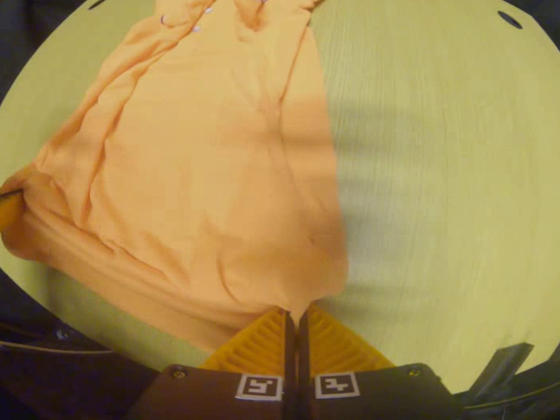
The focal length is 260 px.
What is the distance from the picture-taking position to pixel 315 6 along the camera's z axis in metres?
0.21

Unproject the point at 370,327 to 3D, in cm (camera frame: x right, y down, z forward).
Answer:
(6.6, 10.1, 16.6)

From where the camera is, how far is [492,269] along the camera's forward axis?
0.16m

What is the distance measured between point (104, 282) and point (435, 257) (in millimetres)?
287

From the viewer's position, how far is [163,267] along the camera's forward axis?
0.585ft

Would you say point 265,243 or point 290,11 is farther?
point 290,11

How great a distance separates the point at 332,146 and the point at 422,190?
0.08 metres

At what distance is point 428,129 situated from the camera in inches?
7.01

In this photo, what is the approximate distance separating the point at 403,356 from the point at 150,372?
23.5 cm

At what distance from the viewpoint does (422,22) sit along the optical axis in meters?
0.19

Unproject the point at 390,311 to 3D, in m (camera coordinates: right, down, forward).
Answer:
(0.080, 0.087, 0.166)

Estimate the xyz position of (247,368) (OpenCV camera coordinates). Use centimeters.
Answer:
(-1.4, 7.3, 8.6)

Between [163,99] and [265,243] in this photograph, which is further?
[163,99]

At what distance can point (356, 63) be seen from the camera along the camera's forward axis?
7.58 inches

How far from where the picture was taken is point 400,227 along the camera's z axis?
17.3 centimetres

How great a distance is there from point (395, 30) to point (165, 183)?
290 millimetres

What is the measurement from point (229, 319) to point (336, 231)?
4.35 inches

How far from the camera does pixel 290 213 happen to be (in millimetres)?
177

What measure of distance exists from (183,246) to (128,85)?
18.8 cm

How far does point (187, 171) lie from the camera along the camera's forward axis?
0.19m

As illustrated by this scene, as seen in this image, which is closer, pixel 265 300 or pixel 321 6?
pixel 265 300
